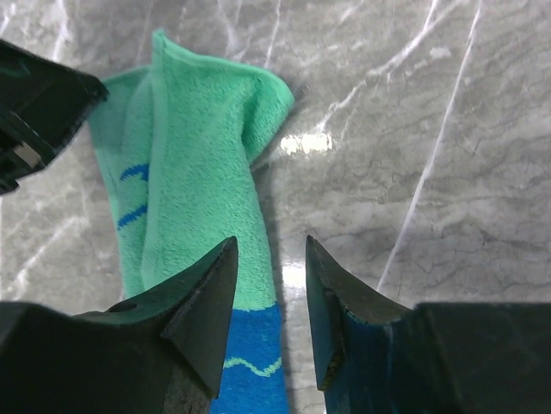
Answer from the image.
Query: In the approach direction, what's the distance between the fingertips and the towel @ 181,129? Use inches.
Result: Around 2.8 in
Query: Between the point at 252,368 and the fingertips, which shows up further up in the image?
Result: The fingertips
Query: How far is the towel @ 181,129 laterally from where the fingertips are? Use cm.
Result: Left 5.2 cm
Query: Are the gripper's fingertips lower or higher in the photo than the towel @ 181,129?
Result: Lower
